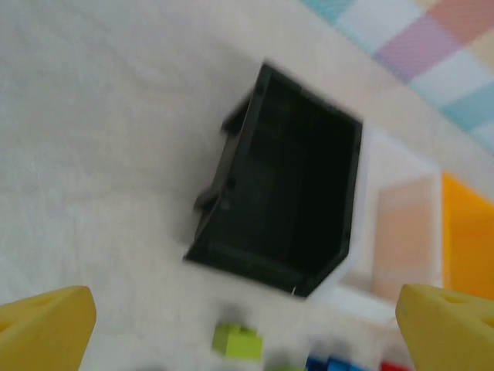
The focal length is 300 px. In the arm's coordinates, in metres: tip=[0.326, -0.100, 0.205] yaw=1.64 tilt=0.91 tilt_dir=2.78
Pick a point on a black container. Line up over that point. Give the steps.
Black container: at (276, 205)
Where the gripper would land: (135, 298)
Gap right in the picture ~ 0.134 m
Gap up in the picture ~ 0.092 m
Picture right, in the arm's axes = (cos(yaw), sin(yaw)) = (cos(1.64), sin(1.64)) = (-0.069, 0.998)
Picture up, in the arm's axes = (-sin(yaw), cos(yaw)) = (-0.998, -0.069)
Move = gap right * picture right + gap up * picture up = 0.134 * (-0.069, 0.998) + 0.092 * (-0.998, -0.069) = (-0.101, 0.127) m
Target = tip + move = (0.326, -0.100) + (-0.101, 0.127) = (0.225, 0.027) m
Distance to move = sqrt((-0.101)**2 + 0.127**2) = 0.162 m
Lined up before the move (within 0.02 m)? 0.162 >= 0.02, so no
